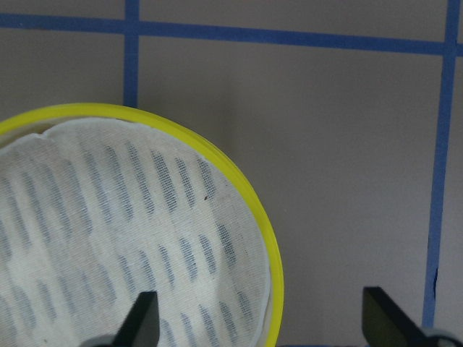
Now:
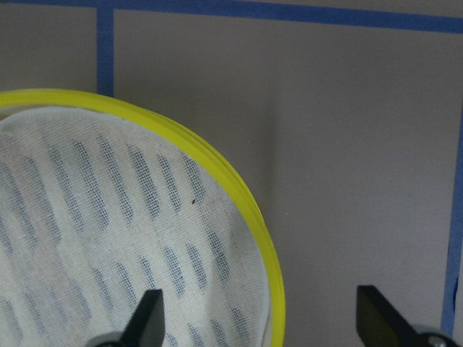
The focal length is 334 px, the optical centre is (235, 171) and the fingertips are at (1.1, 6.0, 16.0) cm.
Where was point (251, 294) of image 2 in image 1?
[254, 279]
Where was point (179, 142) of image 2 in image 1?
[196, 145]
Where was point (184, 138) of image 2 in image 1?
[199, 142]
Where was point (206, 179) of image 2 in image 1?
[217, 179]
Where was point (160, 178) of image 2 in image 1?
[178, 177]
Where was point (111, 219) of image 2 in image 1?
[135, 212]
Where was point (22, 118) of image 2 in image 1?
[65, 127]
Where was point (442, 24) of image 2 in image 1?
[420, 47]
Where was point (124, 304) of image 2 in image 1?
[145, 287]
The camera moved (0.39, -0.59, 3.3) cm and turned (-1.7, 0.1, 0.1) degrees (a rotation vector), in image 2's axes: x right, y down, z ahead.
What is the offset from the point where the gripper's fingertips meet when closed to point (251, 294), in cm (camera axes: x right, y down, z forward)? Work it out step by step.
In image 1: (254, 279)
Lens distortion: small
With the camera's turn undone = (254, 279) rotated by (1.7, -0.1, -0.1) degrees = (253, 268)
Parallax in y = 268 - 294 = -26 px
Pixels from centre = 268 - 171 = 97 px
Depth = (focal length * move down - pixels from centre * move ahead) / parallax = (334 * (-0.59) - 97 * 3.3) / (-26) = (-197.06 - 320.1) / (-26) = -517.16 / (-26) = 19.9 cm
Right of the camera = (x - centre x) * depth / focal length = (251 - 235) * 19.9 / 334 = 1.0 cm
Down from the camera = (y - centre y) * depth / focal length = (294 - 171) * 19.9 / 334 = 7.3 cm
Offset = (right, down, depth) - fingertips = (1.0, 7.3, 19.9) - (1.1, 6.0, 16.0) = (-0.1, 1.3, 3.9) cm
Between the fingers? no
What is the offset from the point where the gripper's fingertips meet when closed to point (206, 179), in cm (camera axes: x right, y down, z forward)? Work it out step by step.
In image 1: (217, 179)
Lens distortion: small
With the camera's turn undone = (217, 179) rotated by (1.7, -0.1, -0.1) degrees = (216, 169)
Parallax in x = 216 - 206 = 10 px
Pixels from centre = 216 - 235 = -19 px
Depth = (focal length * move right - pixels from centre * move ahead) / parallax = (334 * 0.39 - (-19) * 3.3) / 10 = (130.26 - (-62.7)) / 10 = 192.96 / 10 = 19.3 cm
Right of the camera = (x - centre x) * depth / focal length = (206 - 235) * 19.3 / 334 = -1.7 cm
Down from the camera = (y - centre y) * depth / focal length = (179 - 171) * 19.3 / 334 = 0.5 cm
Offset = (right, down, depth) - fingertips = (-1.7, 0.5, 19.3) - (1.1, 6.0, 16.0) = (-2.8, -5.5, 3.3) cm
Between the fingers? no
